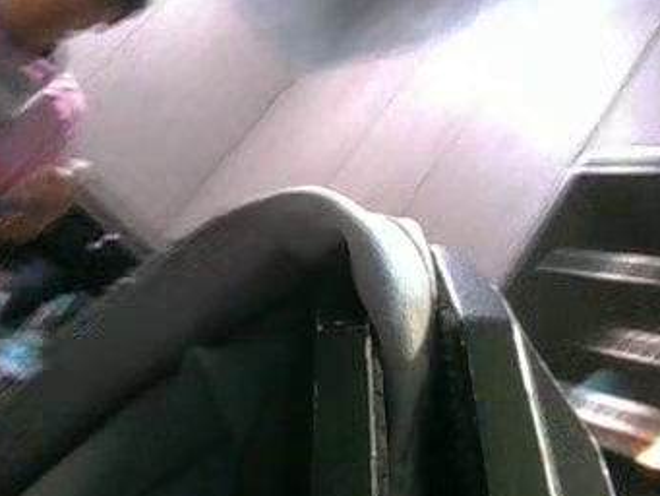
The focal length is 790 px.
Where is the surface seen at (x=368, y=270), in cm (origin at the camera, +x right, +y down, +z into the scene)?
(0.4, 0.2, 8.4)

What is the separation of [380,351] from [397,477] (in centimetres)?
1.3

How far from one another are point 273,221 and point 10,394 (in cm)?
4.2

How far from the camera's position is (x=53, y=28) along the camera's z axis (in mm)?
1146

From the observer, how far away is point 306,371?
85 millimetres

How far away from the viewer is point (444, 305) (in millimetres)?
87

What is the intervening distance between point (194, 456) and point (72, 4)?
45.54 inches

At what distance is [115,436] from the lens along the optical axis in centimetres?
9.8

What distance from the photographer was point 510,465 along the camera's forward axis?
2.70 inches

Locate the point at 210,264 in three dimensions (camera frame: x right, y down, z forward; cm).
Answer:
(-1.5, 0.2, 9.7)

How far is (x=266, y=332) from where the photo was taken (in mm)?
95

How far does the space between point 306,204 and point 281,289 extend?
0.034ft

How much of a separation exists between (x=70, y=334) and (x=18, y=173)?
1.195 meters

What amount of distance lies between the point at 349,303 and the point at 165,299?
0.95 inches

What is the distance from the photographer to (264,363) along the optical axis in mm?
93

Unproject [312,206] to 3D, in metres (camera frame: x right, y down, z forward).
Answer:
(-0.002, -0.005, 0.093)

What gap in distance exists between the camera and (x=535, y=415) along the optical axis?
0.073 meters

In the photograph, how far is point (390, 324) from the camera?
80 millimetres
